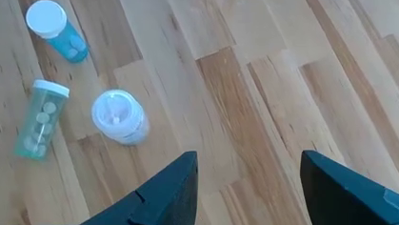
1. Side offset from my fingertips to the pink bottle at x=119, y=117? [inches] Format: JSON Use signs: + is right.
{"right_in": -3.3}
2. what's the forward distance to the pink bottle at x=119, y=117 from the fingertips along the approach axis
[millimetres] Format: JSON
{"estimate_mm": 103}
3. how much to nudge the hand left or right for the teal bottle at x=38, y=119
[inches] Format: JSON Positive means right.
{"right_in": -6.6}
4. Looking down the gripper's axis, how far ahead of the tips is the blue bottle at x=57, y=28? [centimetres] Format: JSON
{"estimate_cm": 13.6}
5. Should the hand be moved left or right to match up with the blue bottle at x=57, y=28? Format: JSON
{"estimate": "left"}
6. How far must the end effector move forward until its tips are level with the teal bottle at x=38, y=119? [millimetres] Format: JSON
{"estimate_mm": 139}
